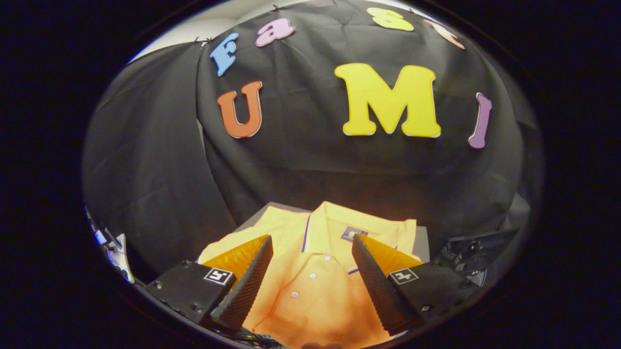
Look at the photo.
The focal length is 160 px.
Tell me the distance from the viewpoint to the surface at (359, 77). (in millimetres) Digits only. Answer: 413
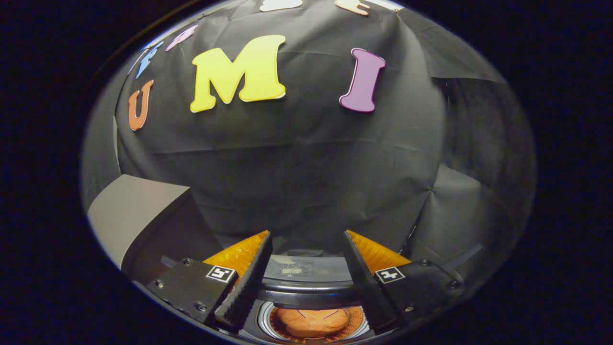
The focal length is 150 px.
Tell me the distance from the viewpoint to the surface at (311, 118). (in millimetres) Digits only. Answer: 463
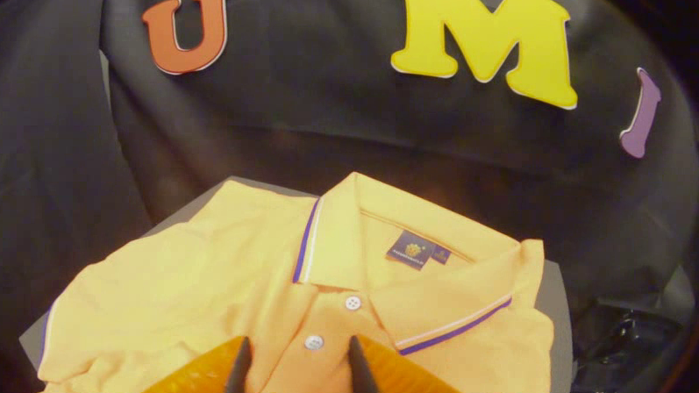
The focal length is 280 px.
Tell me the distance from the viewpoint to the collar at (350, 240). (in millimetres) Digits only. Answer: 188
